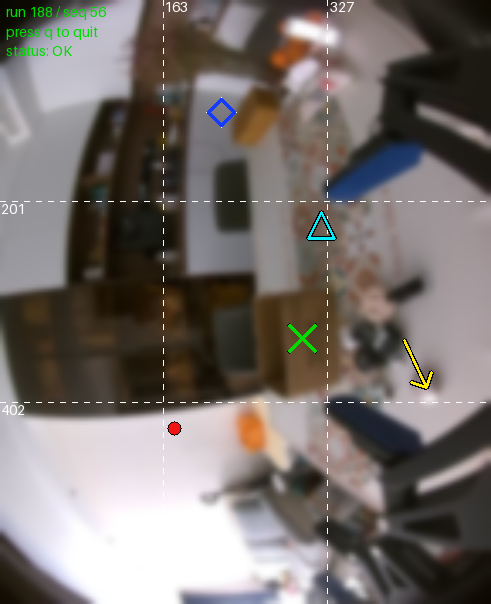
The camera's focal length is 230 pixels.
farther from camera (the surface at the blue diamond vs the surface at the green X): the surface at the blue diamond
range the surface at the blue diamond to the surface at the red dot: 251 centimetres
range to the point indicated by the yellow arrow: 29 centimetres
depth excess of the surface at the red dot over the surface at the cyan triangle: 105 centimetres
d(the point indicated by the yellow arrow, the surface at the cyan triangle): 44 centimetres
